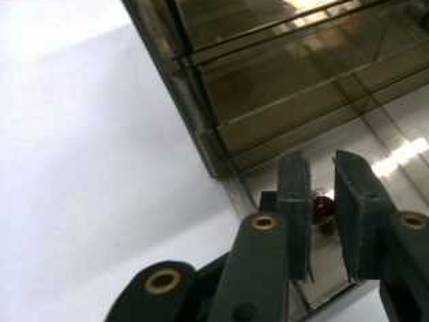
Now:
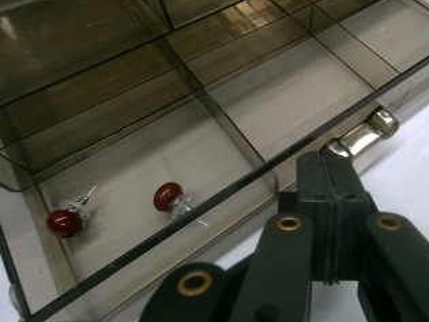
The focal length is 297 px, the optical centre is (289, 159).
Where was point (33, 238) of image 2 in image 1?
[232, 220]
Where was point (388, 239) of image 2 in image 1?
on the gripper
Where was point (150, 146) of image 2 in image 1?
[320, 154]
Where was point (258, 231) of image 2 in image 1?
hidden
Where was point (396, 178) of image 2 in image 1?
out of view
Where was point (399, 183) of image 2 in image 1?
out of view
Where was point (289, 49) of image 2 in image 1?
out of view
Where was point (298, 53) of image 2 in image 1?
out of view
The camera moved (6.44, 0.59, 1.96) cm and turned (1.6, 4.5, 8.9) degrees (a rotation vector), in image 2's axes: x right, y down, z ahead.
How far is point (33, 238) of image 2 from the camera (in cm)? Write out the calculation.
In image 1: (232, 220)
Lens distortion: small
Without the rotation = (232, 220) rotated by (-1.6, -4.5, -8.9) degrees = (218, 240)
Disparity in x = 218 - 33 = 185 px
Pixels from centre = 218 - 289 = -71 px
Depth = (focal length * move right - pixels from centre * move ahead) / disparity = (297 * 6.44 - (-71) * 1.96) / 185 = (1912.68 - (-139.16)) / 185 = 2051.84 / 185 = 11.1 cm
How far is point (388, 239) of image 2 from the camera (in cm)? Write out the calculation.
In image 1: it moves with the camera, so can't triangulate
Depth: about 6.0 cm
